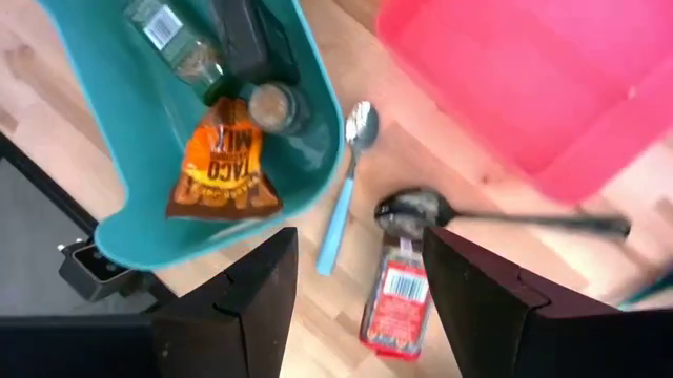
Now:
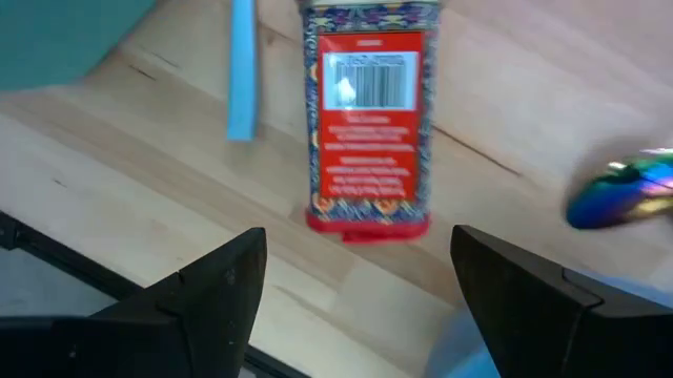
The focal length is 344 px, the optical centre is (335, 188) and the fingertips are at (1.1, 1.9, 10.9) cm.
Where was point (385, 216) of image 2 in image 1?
[399, 348]
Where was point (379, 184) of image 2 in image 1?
[400, 333]
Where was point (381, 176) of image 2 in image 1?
[402, 329]
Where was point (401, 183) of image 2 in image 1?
[410, 334]
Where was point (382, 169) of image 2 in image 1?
[403, 326]
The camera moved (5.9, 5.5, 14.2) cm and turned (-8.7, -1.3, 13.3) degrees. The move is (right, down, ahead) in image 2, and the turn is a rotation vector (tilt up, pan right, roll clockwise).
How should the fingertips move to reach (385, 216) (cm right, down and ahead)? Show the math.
In image 1: (399, 348)
Lens distortion: small
Without the rotation = (399, 348) rotated by (8.7, 1.3, -13.3) degrees = (431, 271)
Shift in y = 271 − 216 = 55 px
Pixels from centre = 271 − 188 = 83 px
Depth = (focal length × move down − pixels from centre × move ahead) / shift = (344 × 5.5 − 83 × 14.2) / 55 = (1892 − 1178.6) / 55 = 713.4 / 55 = 13.0 cm
Right of the camera = (x − centre x) × depth / focal length = (385 − 335) × 13.0 / 344 = 1.9 cm
Down from the camera = (y − centre y) × depth / focal length = (216 − 188) × 13.0 / 344 = 1.1 cm
Offset = (right, down, depth) − fingertips = (1.9, 1.1, 13.0) − (1.1, 1.9, 10.9) = (0.8, -0.8, 2.1) cm
Would the fingertips close on that exact spot? no
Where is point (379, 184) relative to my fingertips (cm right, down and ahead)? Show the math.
In image 1: (400, 333)
Lens distortion: small
Without the rotation = (400, 333) rotated by (8.7, 1.3, -13.3) degrees = (429, 257)
Shift in y = 257 − 184 = 73 px
Pixels from centre = 257 − 188 = 69 px
Depth = (focal length × move down − pixels from centre × move ahead) / shift = (344 × 5.5 − 69 × 14.2) / 73 = (1892 − 979.8) / 73 = 912.2 / 73 = 12.5 cm
Right of the camera = (x − centre x) × depth / focal length = (379 − 335) × 12.5 / 344 = 1.6 cm
Down from the camera = (y − centre y) × depth / focal length = (184 − 188) × 12.5 / 344 = -0.1 cm
Offset = (right, down, depth) − fingertips = (1.6, -0.1, 12.5) − (1.1, 1.9, 10.9) = (0.5, -2.0, 1.6) cm
Would the fingertips close on that exact spot? no
